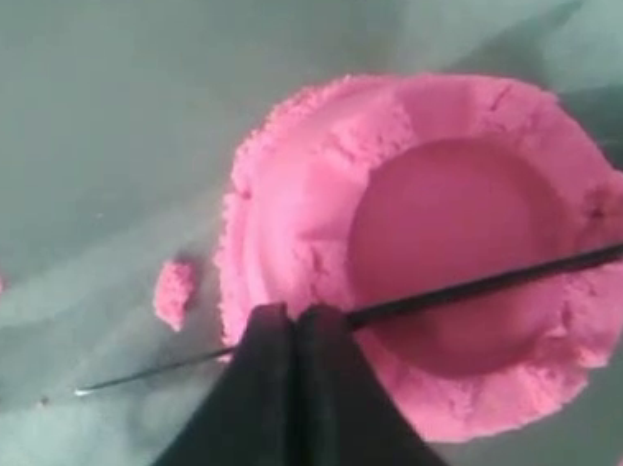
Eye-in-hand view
greater camera distance (point column 299, row 191, the plate seen at column 9, row 40):
the plate seen at column 9, row 40
measured depth of point column 196, row 243:
16.0 centimeters
closer to camera (point column 449, row 192 vs point column 150, row 81):
point column 449, row 192
camera-nearest of point column 204, row 225 and point column 523, row 271:
point column 523, row 271
measured depth of point column 198, row 89:
16.1 centimeters
Distance (the plate seen at column 9, row 40, point column 449, row 192):
8.9 centimeters
